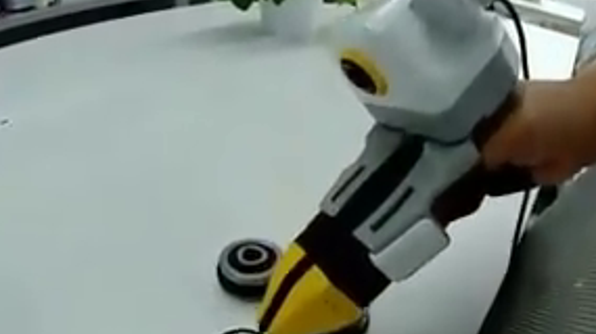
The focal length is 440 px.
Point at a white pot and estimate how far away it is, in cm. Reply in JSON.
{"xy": [293, 17], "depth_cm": 91.7}
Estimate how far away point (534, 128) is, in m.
0.200
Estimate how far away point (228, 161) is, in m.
0.432
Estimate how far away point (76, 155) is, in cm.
43.4
